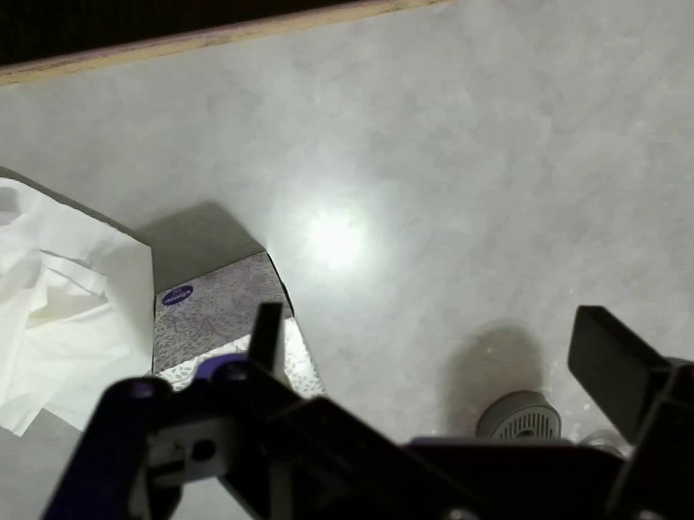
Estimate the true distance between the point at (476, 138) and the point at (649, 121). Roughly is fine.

20 cm

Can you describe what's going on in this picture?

A robot's dark gripper reaches in from the bottom over a mottled grey surface with a bright light reflecting off it. A patterned box and some white tissue-like material are on the left, and a grey round object with slots is near the bottom right. A wooden edge with darkness beyond it runs along the top left.

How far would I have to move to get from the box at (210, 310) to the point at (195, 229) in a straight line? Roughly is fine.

9 cm

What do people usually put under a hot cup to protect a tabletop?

A coaster

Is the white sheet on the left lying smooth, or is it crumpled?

It is crumpled, with loose folds and creases.

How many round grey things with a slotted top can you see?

Just one

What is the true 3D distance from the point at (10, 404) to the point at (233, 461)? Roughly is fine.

47 cm

